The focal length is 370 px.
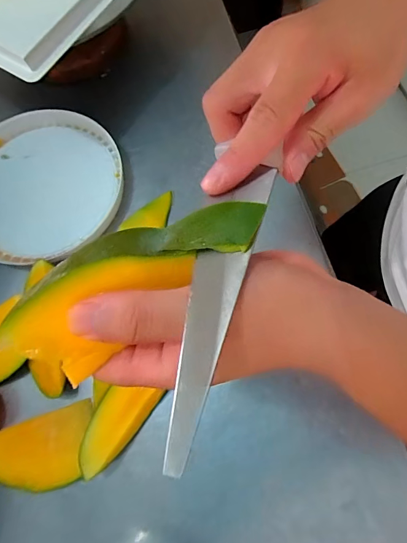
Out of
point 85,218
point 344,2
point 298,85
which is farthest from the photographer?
point 85,218

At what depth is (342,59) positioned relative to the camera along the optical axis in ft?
0.512

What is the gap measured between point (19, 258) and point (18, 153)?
14.4 cm

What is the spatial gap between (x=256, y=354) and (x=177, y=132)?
0.419 meters

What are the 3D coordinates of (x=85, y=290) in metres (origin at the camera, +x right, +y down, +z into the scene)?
(-0.048, 0.006, 0.161)

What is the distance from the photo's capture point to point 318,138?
0.177 meters

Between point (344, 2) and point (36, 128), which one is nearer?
point (344, 2)

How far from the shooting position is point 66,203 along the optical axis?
480 millimetres

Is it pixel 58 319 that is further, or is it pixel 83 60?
pixel 83 60

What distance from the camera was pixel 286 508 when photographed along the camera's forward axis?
38.4cm

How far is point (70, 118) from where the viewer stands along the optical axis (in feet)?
1.609

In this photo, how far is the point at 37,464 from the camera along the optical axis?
406 millimetres

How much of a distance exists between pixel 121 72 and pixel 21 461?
495 millimetres

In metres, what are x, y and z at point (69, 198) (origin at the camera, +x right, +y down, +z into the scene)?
(-0.169, -0.097, 0.482)

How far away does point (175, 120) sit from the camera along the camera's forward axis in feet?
1.665

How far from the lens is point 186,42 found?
596 millimetres

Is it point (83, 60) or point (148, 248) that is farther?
point (83, 60)

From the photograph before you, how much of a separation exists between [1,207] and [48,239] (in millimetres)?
79

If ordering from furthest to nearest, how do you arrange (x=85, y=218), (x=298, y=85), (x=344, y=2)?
(x=85, y=218), (x=344, y=2), (x=298, y=85)

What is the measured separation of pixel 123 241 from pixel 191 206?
0.311 m

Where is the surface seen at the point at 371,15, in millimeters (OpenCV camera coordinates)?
(87, -133, 169)

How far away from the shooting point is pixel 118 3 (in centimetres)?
39.4

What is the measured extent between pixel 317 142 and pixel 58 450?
0.393 meters
